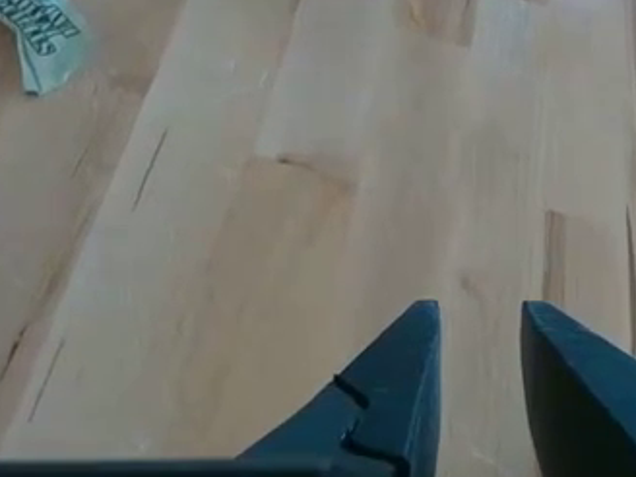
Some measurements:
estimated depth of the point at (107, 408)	21.8 centimeters
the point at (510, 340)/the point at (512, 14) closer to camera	The point at (510, 340)
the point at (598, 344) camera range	8.4 centimeters
